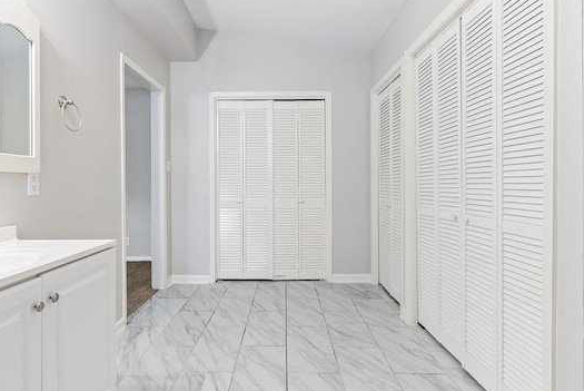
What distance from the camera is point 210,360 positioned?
222 centimetres

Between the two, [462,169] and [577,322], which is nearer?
[577,322]

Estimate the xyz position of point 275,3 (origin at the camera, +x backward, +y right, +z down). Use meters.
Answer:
(-3.31, -0.16, -1.76)

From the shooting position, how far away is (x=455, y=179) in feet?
7.10

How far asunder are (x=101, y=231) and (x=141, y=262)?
9.96 ft

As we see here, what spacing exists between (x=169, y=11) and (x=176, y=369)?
2678mm

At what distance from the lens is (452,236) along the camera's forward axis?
2.22 m

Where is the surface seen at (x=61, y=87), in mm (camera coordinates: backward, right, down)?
(-2043, -1335, -625)

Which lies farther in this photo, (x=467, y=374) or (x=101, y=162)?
(x=101, y=162)

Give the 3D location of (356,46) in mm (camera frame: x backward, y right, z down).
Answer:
(-3940, 699, -1622)

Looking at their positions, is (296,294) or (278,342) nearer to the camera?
(278,342)

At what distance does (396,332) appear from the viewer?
2.68 m

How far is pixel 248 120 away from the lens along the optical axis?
13.4ft

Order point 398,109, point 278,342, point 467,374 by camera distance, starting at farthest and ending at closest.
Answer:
point 398,109 → point 278,342 → point 467,374

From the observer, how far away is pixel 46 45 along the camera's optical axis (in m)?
1.90

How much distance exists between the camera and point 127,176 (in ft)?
17.9

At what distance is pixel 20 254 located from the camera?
1327 millimetres

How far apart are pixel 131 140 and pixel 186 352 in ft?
13.2

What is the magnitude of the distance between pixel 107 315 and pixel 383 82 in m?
3.08

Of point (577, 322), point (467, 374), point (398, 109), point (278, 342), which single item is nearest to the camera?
point (577, 322)

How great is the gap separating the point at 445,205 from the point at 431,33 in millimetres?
1137

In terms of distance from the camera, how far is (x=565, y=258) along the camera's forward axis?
4.03 ft

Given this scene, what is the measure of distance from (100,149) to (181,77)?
72.2 inches
